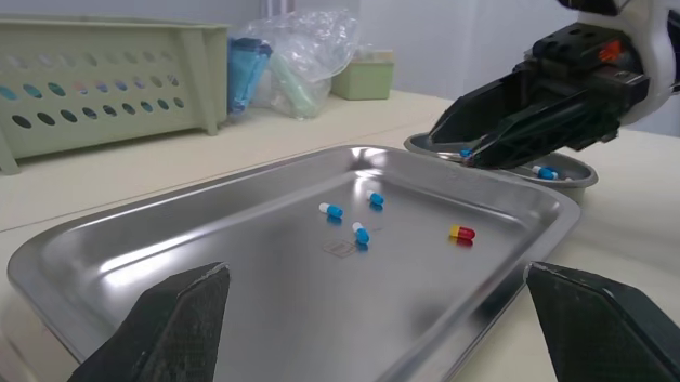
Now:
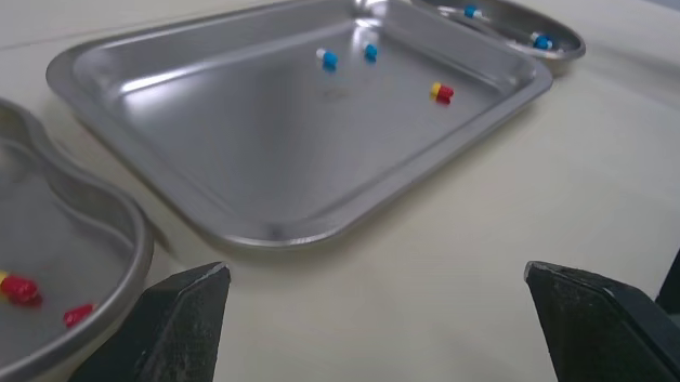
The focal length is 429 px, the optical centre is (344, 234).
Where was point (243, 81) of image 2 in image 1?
[240, 246]
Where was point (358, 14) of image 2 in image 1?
[357, 166]
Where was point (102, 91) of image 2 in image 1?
[76, 274]
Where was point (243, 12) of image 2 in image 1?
[239, 175]
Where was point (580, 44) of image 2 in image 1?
[591, 172]
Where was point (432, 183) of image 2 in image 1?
[481, 347]
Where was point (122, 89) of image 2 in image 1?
[101, 269]
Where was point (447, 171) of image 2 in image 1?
[494, 329]
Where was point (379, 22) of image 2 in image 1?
[380, 171]
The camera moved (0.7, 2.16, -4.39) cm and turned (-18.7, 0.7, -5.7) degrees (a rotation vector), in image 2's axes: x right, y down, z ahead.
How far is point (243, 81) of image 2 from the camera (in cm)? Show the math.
In image 1: (240, 246)
Lens distortion: small
Without the rotation = (240, 246) rotated by (18.7, -0.7, 5.7) degrees = (236, 91)
Shift in y = 91 − 81 = 10 px
Pixels from centre = 91 − 234 = -143 px
Depth = (focal length × move down − pixels from centre × move ahead) ÷ shift = (429 × 2.16 − (-143) × (-4.39)) ÷ 10 = (926.64 − 627.77) ÷ 10 = 298.87 ÷ 10 = 29.9 cm
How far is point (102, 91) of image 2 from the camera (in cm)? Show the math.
In image 1: (76, 274)
Lens distortion: small
Without the rotation = (76, 274) rotated by (18.7, -0.7, 5.7) degrees = (64, 103)
Shift in x = 64 − 102 = -38 px
Pixels from centre = 64 − 344 = -280 px
Depth = (focal length × move right − pixels from centre × move ahead) ÷ shift = (429 × 0.7 − (-280) × (-4.39)) ÷ (-38) = (300.3 − 1229.2) ÷ (-38) = -928.9 ÷ (-38) = 24.4 cm
